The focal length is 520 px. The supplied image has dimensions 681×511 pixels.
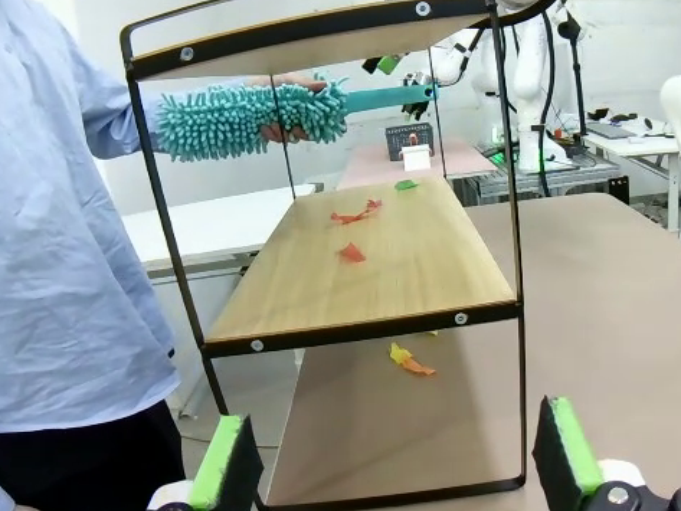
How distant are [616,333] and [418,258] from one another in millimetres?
294

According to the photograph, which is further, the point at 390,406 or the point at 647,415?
the point at 390,406

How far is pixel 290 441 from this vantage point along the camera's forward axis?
1.515ft

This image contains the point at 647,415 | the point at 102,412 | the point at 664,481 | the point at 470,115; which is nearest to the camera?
the point at 664,481

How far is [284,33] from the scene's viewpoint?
10.09 inches

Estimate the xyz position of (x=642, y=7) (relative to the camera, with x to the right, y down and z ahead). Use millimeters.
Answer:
(2149, -1826, 3013)

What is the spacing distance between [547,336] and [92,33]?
6.282ft

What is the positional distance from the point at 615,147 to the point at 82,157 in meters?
2.005

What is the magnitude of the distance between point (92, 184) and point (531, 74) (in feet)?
5.509

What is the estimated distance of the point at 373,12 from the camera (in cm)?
24.8

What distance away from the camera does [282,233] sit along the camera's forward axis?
52.2cm

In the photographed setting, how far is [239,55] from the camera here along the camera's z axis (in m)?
0.269

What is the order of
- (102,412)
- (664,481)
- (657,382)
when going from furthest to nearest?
(102,412) → (657,382) → (664,481)

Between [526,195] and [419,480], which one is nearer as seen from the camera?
[419,480]

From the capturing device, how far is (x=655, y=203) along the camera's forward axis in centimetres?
336.3

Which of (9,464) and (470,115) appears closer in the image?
(9,464)

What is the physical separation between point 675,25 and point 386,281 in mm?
4026

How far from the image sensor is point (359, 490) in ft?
1.265

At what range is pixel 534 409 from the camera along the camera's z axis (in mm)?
436

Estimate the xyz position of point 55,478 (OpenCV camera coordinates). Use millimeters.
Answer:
(-299, 226, 449)

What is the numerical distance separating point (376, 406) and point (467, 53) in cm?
167.1

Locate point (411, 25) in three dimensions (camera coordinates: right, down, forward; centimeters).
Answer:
(3.7, -12.4, 25.9)

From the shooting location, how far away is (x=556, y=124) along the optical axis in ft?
8.193
